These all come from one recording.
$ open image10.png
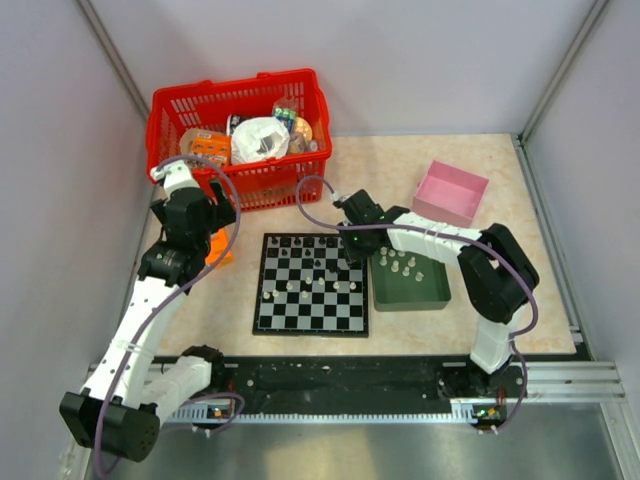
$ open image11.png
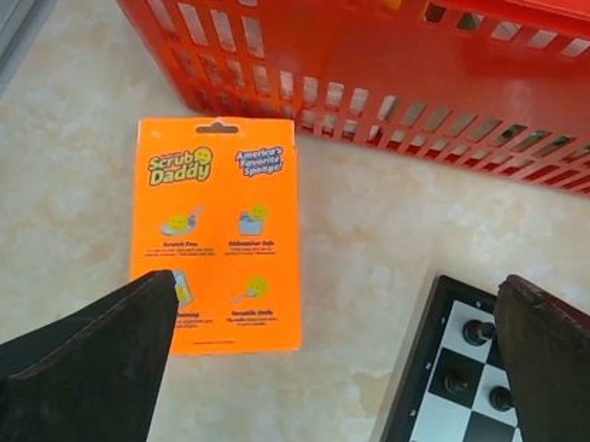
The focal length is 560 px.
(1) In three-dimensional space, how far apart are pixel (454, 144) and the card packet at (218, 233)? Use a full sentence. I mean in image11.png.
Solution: Measured in 3D, the distance from pixel (454, 144) to the card packet at (218, 233) is 16.3 centimetres.
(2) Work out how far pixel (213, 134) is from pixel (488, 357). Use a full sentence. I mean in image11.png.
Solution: The real-world distance between pixel (213, 134) and pixel (488, 357) is approximately 23.5 centimetres.
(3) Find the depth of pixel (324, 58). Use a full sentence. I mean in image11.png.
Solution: Along the camera's viewing axis, pixel (324, 58) is 28.3 centimetres out.
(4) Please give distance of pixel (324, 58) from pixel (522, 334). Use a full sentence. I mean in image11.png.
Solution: The real-world distance between pixel (324, 58) and pixel (522, 334) is approximately 19.7 centimetres.
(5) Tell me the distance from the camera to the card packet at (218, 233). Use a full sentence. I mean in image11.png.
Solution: The scene depth at the card packet at (218, 233) is 34.9 centimetres.
